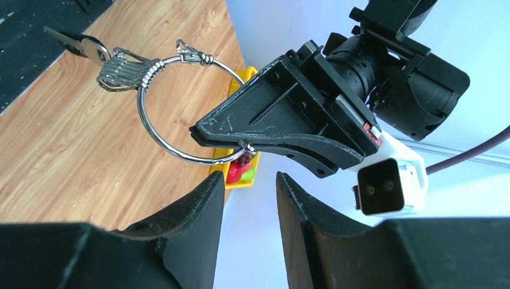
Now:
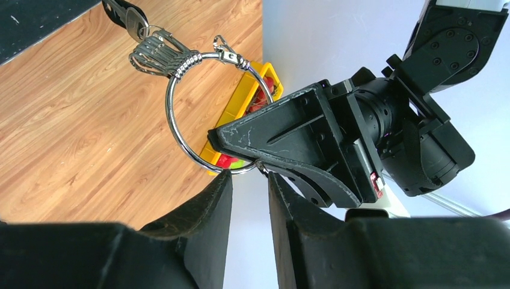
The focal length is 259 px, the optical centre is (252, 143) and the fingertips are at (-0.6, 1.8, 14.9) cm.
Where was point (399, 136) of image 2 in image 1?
[387, 84]
